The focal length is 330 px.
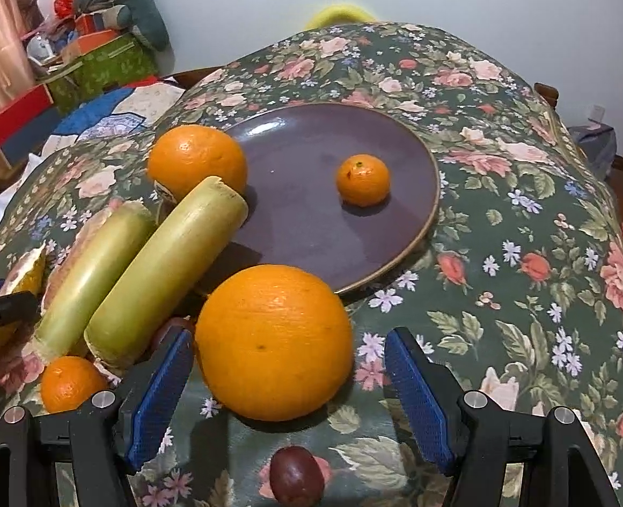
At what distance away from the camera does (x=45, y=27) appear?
3.401 feet

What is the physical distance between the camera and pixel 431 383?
8.0 centimetres

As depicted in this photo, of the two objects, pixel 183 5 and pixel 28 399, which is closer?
pixel 28 399

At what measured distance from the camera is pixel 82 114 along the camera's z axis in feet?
2.507

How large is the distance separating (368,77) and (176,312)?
17.13 inches

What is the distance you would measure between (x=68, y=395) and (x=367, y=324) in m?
0.144

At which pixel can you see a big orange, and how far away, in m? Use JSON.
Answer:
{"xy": [196, 160], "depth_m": 0.179}

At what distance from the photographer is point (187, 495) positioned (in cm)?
10.2

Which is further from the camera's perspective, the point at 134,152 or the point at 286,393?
the point at 134,152

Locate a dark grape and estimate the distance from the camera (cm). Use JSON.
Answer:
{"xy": [297, 477], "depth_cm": 10.1}

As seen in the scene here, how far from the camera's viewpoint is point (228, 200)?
0.161 m

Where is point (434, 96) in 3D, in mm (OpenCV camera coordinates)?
(172, -212, 396)

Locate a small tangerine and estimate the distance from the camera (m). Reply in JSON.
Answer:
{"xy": [71, 383], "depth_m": 0.113}

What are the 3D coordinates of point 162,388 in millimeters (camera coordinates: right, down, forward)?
(-39, 36, 76)

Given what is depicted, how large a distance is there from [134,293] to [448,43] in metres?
0.602

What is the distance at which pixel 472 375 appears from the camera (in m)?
0.131

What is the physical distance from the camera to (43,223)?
225 millimetres

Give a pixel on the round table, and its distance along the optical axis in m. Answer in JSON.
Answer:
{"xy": [538, 217], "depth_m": 0.197}

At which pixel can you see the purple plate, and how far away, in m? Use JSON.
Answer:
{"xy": [297, 217], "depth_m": 0.212}

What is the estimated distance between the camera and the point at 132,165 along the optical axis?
10.98 inches

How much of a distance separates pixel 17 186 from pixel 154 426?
899mm

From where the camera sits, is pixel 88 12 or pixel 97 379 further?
pixel 88 12
